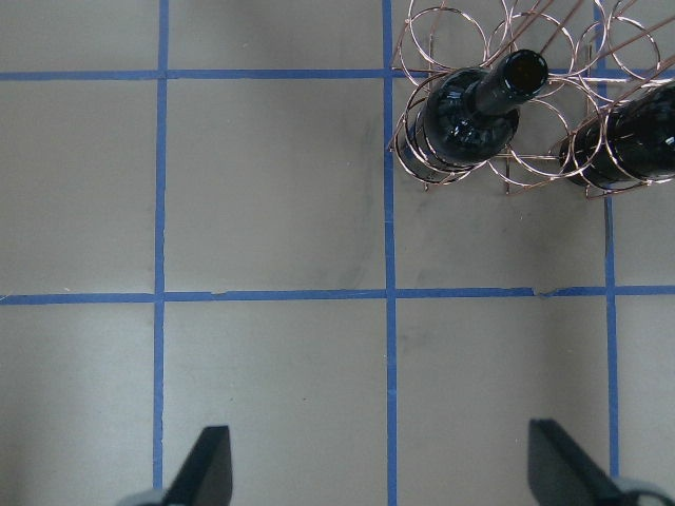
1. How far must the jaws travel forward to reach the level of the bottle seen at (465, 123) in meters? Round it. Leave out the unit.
0.20
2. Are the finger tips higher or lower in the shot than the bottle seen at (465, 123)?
lower
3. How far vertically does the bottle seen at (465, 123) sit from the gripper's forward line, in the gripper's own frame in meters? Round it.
0.13 up
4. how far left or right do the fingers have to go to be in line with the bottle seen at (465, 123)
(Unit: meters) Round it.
0.08 right
